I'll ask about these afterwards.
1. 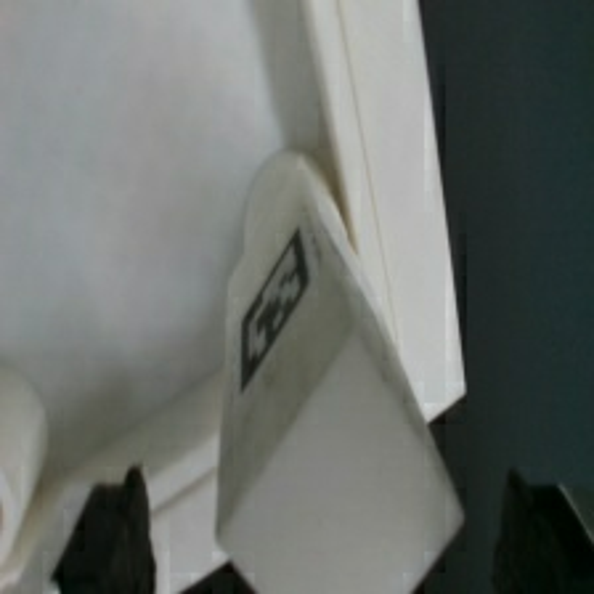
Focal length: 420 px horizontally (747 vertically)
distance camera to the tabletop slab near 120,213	14 centimetres
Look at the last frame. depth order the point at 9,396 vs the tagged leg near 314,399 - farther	the point at 9,396
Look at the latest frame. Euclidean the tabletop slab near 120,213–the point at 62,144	2 centimetres
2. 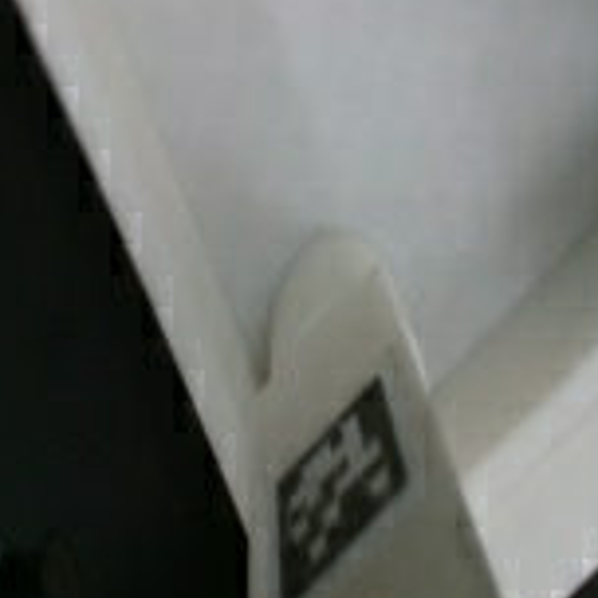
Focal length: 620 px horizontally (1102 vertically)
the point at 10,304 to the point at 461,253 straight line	11 centimetres
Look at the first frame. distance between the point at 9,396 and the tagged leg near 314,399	13 centimetres
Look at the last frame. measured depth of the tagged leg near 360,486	9 centimetres
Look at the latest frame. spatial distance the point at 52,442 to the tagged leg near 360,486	10 centimetres
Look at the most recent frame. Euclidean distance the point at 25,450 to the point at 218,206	6 centimetres
